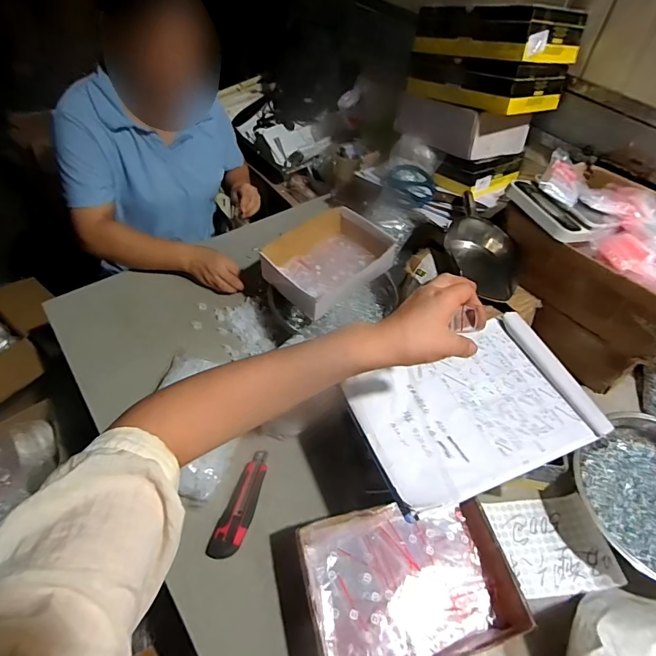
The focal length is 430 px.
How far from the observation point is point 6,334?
1.190 meters

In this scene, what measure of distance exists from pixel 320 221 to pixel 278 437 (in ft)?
1.472

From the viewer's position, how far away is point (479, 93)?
0.788m

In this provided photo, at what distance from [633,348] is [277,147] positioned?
1.041 meters

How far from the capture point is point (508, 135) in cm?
87.1

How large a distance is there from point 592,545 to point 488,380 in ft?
0.925

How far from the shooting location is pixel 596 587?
23.02 inches

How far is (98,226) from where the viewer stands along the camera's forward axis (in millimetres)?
850

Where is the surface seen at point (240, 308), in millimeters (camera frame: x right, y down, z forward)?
(-175, -39, 857)

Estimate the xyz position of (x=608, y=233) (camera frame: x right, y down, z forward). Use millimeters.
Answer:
(477, -161, 725)

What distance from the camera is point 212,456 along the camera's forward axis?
1.993 ft

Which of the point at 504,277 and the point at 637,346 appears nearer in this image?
the point at 637,346

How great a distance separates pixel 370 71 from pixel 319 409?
3.373 ft

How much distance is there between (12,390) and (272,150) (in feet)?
3.033

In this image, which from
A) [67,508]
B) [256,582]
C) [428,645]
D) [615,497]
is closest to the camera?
[67,508]

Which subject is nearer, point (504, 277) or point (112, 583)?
point (112, 583)

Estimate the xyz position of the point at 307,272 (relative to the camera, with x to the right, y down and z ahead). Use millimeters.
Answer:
(-38, -105, 815)

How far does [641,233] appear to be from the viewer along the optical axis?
0.704m

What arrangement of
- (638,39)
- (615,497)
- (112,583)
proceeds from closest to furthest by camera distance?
(112,583) → (615,497) → (638,39)

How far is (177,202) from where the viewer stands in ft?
3.447

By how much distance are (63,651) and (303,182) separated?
3.982 ft

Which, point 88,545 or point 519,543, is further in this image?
point 519,543

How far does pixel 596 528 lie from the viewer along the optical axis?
61.0 centimetres
